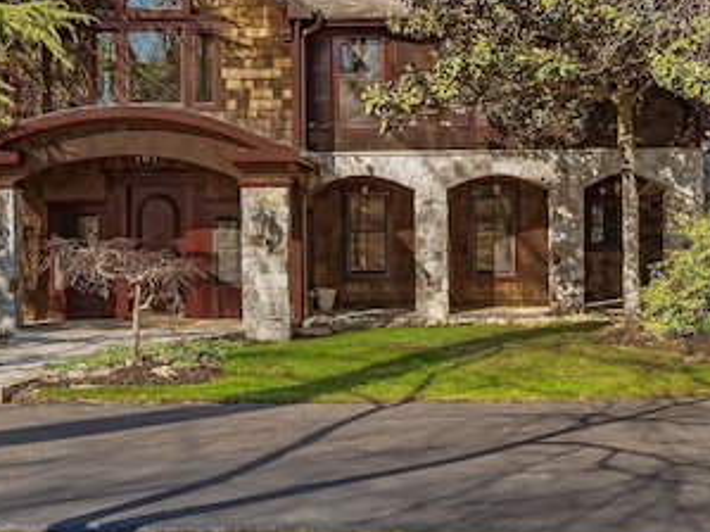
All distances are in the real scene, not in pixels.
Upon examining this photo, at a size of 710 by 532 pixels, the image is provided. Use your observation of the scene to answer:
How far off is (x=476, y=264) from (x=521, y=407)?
9621 millimetres

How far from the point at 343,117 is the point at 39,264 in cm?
788

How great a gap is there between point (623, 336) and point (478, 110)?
6306 millimetres

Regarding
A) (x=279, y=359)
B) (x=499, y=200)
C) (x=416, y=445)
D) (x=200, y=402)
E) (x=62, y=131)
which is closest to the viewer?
(x=416, y=445)

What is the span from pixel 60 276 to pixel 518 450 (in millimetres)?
8117

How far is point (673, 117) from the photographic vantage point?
17.2 metres

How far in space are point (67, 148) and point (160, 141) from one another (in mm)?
1996

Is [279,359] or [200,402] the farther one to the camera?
[279,359]

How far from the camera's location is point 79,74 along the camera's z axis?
18088 mm

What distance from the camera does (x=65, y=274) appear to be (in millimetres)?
13004

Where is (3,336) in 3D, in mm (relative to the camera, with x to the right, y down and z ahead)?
(-6964, 1320, 16766)

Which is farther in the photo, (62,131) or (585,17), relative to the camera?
(62,131)

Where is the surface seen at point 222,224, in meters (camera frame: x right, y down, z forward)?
(-3.10, -1.05, 18.82)

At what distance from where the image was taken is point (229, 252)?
61.8 feet

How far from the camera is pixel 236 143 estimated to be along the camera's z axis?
1588 cm

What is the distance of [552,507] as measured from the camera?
21.4ft

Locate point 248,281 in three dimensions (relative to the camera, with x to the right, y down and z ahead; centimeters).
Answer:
(-206, 26, 1575)

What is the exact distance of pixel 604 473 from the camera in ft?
24.2

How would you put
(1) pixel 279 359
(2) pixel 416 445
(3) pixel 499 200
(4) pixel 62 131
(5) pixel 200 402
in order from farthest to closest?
(3) pixel 499 200 > (4) pixel 62 131 > (1) pixel 279 359 > (5) pixel 200 402 > (2) pixel 416 445

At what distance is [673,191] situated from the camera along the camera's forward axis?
17204 mm

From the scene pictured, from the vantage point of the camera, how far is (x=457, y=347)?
47.9 feet

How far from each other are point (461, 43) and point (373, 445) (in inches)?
379

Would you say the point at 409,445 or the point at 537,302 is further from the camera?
the point at 537,302
